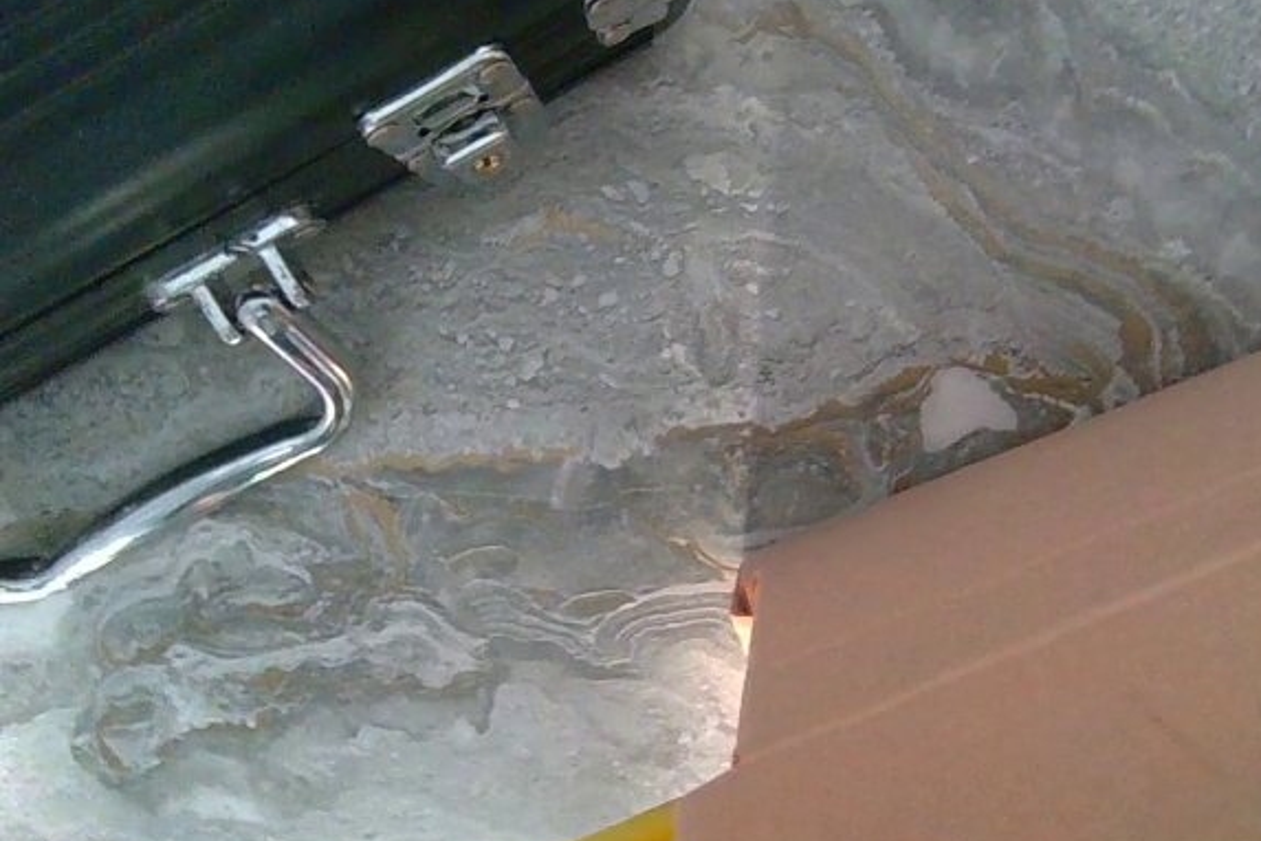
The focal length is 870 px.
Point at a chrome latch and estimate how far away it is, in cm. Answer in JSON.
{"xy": [456, 122], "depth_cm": 14.8}
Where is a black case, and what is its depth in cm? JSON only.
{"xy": [172, 115], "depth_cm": 12.4}
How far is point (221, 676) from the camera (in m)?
0.205
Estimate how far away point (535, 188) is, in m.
0.186
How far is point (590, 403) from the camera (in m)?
0.194
